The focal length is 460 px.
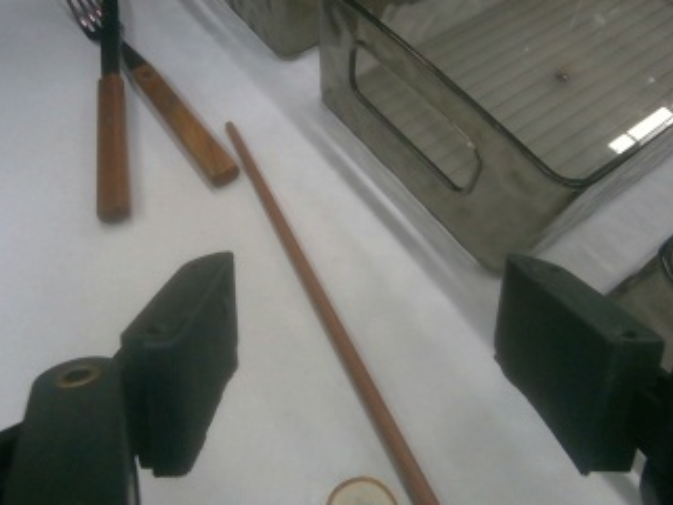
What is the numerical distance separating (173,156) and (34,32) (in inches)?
6.05

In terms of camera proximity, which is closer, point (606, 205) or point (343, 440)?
point (343, 440)

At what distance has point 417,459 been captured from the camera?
181 millimetres

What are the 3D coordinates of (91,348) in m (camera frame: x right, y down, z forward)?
(-0.109, 0.042, 0.199)

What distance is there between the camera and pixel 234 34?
0.979 feet

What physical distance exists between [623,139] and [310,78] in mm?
183

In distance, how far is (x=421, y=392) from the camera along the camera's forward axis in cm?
19.3

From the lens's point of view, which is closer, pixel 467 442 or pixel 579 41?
pixel 467 442

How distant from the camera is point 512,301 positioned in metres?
0.09

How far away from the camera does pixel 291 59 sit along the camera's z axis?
11.32 inches

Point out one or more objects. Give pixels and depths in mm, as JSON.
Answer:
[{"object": "chopstick", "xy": [322, 316], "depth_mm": 207}]

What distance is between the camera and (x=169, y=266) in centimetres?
21.9

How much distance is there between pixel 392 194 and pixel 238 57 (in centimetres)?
13.9

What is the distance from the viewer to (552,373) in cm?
8.1

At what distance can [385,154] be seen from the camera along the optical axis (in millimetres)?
239

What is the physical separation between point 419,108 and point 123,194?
16.9 centimetres

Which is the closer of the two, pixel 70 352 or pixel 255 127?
pixel 70 352

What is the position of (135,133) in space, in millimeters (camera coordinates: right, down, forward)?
(-115, -68, 258)
